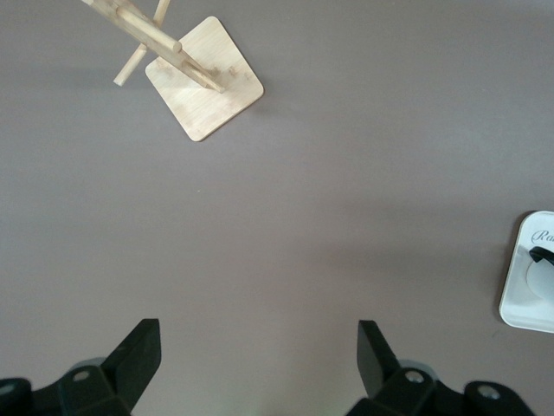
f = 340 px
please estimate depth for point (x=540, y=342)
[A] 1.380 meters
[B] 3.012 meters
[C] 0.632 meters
C
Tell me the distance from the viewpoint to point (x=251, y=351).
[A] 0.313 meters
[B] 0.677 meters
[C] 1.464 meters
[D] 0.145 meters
B
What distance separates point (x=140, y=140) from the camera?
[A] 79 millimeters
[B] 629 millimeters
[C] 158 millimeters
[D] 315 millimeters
B
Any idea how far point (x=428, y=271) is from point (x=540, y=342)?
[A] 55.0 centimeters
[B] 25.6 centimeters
B
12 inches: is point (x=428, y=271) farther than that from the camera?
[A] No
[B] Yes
B
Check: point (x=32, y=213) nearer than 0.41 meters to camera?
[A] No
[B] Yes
A
